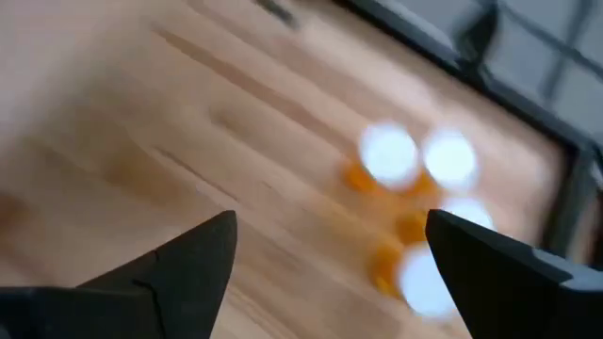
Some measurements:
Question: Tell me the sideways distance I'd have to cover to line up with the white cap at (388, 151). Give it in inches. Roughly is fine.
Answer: 2 in to the right to line up with the white cap at (388, 151).

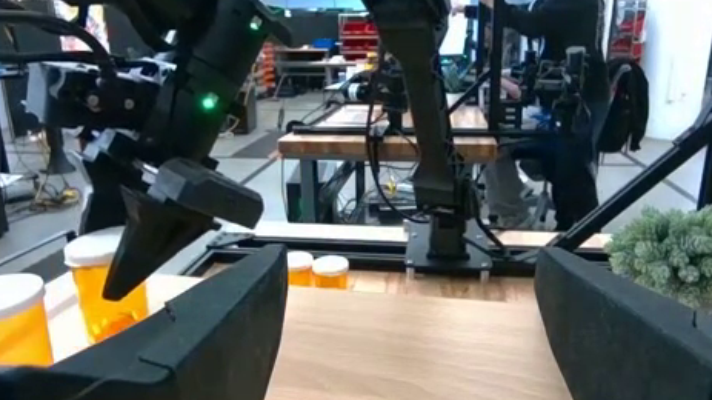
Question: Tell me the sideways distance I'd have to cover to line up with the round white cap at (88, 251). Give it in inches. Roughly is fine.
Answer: 7 in to the left to line up with the round white cap at (88, 251).

